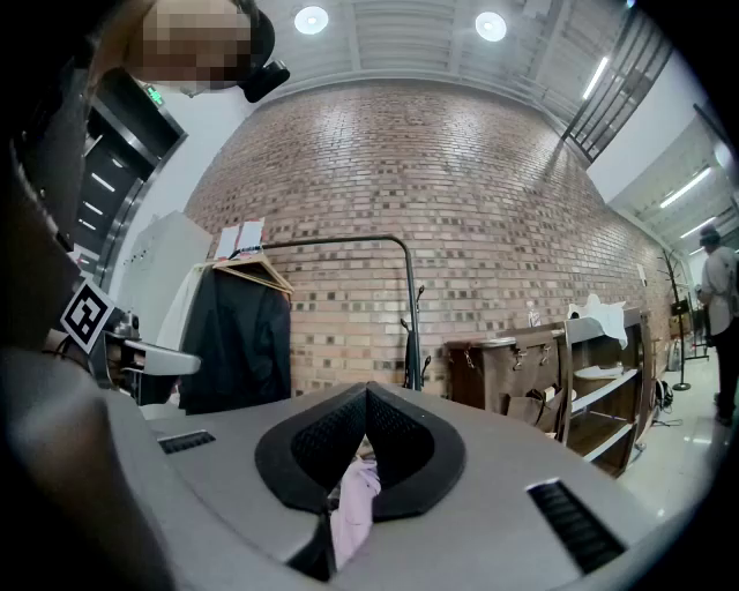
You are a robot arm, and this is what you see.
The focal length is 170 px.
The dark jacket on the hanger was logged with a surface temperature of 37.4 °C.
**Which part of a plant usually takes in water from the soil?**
The roots usually take in water from the soil.

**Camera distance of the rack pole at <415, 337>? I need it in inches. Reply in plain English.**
Depth: 26.1 in.

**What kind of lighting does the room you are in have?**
Bright artificial ceiling lights

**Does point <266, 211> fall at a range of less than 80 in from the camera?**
yes

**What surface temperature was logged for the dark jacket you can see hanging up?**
The dark jacket's logged surface temperature was 37.4 °C.

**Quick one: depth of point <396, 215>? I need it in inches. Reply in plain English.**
It's roughly 43.1 in from the lens.

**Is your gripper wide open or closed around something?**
Closed around pinkish cloth

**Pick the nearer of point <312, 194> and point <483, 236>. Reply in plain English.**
Closer: point <483, 236>

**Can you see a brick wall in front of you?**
Yes, there is one

